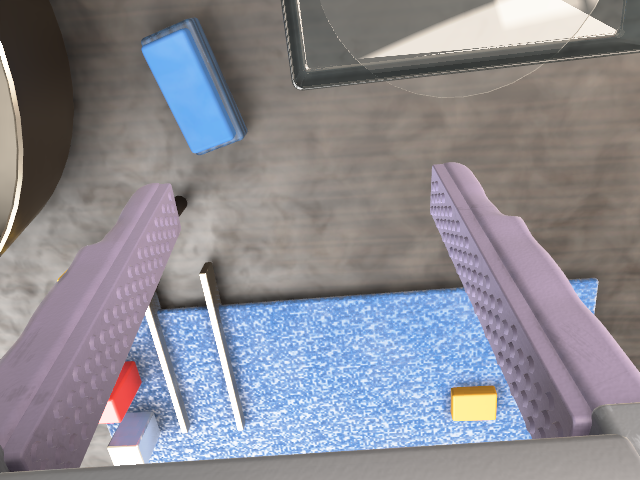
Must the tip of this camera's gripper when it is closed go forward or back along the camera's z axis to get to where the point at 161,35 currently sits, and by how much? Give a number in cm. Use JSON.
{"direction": "forward", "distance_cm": 27.5}

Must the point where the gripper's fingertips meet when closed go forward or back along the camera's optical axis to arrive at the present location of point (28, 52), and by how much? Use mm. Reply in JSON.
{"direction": "forward", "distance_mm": 230}

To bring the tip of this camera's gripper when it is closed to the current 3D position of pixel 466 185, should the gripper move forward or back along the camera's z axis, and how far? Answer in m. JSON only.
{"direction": "back", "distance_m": 0.021}

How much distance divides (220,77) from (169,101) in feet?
0.166

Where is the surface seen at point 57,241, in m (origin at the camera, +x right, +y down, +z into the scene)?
(-0.282, 0.002, 0.564)

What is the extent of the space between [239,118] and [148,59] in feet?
0.300

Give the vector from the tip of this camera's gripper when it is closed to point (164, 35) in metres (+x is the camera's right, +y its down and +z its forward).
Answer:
(-0.126, -0.159, 0.275)

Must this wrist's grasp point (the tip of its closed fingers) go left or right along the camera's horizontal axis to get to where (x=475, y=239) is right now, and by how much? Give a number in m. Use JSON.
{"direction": "right", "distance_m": 0.042}

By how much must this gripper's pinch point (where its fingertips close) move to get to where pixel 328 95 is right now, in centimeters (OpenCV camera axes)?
(1.3, -11.9, 31.5)

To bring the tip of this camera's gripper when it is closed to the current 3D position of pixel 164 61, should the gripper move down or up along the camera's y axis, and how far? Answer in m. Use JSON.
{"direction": "up", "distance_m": 0.134}

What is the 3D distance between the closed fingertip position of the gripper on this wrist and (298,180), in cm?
35.6

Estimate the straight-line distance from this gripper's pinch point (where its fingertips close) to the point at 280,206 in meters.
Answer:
0.368

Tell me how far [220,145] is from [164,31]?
105mm

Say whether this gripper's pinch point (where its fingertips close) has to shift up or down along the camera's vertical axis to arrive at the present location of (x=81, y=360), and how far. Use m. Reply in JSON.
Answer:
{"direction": "down", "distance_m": 0.036}

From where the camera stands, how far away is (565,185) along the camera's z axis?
50.9cm

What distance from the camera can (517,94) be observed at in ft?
1.555

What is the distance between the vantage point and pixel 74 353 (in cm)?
9.7

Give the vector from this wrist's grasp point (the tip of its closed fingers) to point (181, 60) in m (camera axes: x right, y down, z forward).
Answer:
(-0.109, -0.135, 0.266)

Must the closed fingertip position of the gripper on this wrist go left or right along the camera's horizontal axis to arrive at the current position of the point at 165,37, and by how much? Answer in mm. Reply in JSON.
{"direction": "left", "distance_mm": 121}

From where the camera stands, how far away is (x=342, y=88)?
1.572 feet
